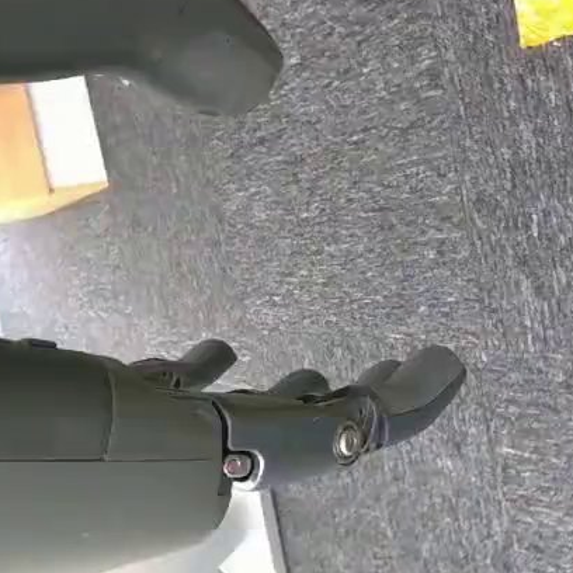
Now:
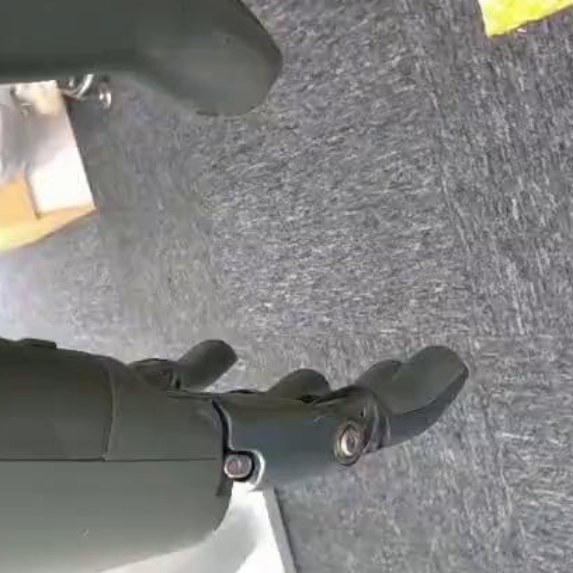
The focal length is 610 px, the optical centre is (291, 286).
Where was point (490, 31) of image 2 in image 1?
[525, 42]
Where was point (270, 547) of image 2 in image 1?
[261, 540]
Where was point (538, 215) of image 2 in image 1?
[558, 233]
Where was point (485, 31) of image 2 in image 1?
[519, 42]
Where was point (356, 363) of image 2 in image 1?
[360, 363]
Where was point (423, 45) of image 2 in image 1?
[454, 51]
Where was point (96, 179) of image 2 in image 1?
[111, 157]
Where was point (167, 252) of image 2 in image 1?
[178, 237]
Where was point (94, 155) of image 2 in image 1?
[111, 133]
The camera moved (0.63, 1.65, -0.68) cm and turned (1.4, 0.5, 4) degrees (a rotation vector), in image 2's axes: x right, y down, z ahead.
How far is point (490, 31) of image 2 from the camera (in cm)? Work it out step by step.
Match in image 1: (525, 42)
Lens distortion: small
With the camera's turn undone = (525, 42) rotated by (-1.4, -0.5, -4) degrees = (500, 45)
Disparity in y = 45 - 31 = 14 px
Pixels from centre = 45 - 286 = -241 px
Depth = (focal length × move down - pixels from centre × move ahead) / disparity = (610 × 1.65 - (-241) × (-0.68)) / 14 = (1006.5 - 163.88) / 14 = 842.62 / 14 = 60.2 cm
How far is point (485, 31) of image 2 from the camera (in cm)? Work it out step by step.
Match in image 1: (519, 42)
Lens distortion: small
With the camera's turn undone = (519, 42) rotated by (-1.4, -0.5, -4) degrees = (494, 45)
Disparity in y = 45 - 31 = 14 px
Pixels from centre = 45 - 286 = -241 px
Depth = (focal length × move down - pixels from centre × move ahead) / disparity = (610 × 1.65 - (-241) × (-0.68)) / 14 = (1006.5 - 163.88) / 14 = 842.62 / 14 = 60.2 cm
